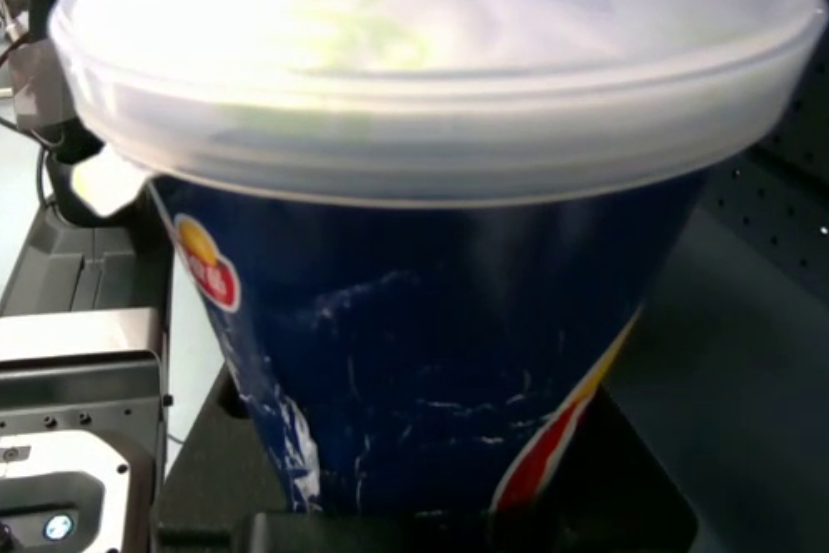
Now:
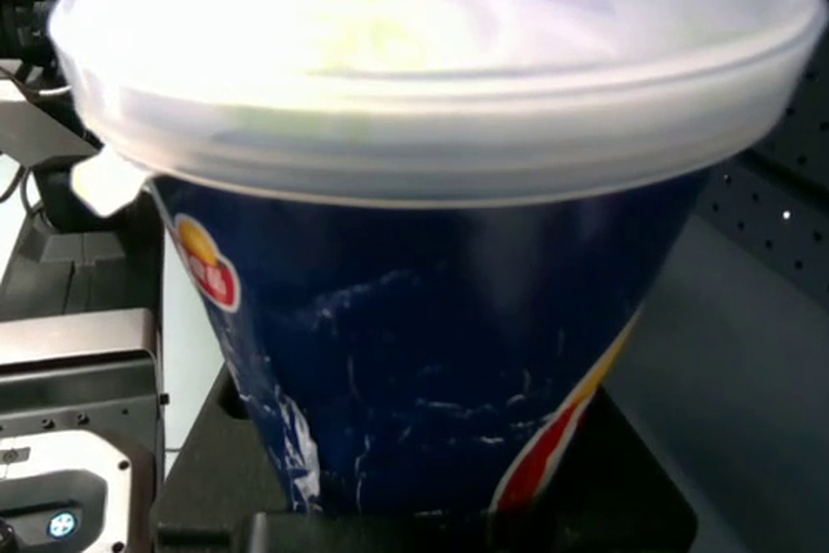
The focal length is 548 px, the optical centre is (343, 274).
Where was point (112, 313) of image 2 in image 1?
[118, 312]
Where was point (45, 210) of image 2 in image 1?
[58, 204]
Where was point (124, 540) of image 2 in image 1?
[118, 546]
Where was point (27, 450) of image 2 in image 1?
[27, 449]
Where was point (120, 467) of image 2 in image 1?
[119, 470]
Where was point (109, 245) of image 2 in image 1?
[119, 242]
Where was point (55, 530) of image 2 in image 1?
[51, 532]
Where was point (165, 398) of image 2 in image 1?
[169, 400]
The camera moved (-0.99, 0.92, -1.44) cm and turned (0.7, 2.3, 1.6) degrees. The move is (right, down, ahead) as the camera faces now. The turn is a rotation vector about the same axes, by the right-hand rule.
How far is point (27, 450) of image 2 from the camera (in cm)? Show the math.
Match in image 1: (27, 449)
Lens distortion: small
Without the rotation = (27, 449) rotated by (-0.7, -2.3, -1.6) degrees = (1, 470)
Disparity in x = 1 - 27 = -26 px
Pixels from centre = 1 - 343 = -342 px
Depth = (focal length * move right - pixels from centre * move ahead) / disparity = (548 * (-0.99) - (-342) * (-1.44)) / (-26) = (-542.52 - 492.48) / (-26) = -1035 / (-26) = 39.8 cm
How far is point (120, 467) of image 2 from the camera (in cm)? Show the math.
Match in image 1: (119, 470)
Lens distortion: small
Without the rotation = (119, 470) rotated by (-0.7, -2.3, -1.6) degrees = (98, 488)
Disparity in x = 98 - 120 = -22 px
Pixels from centre = 98 - 343 = -245 px
Depth = (focal length * move right - pixels from centre * move ahead) / disparity = (548 * (-0.99) - (-245) * (-1.44)) / (-22) = (-542.52 - 352.8) / (-22) = -895.32 / (-22) = 40.7 cm
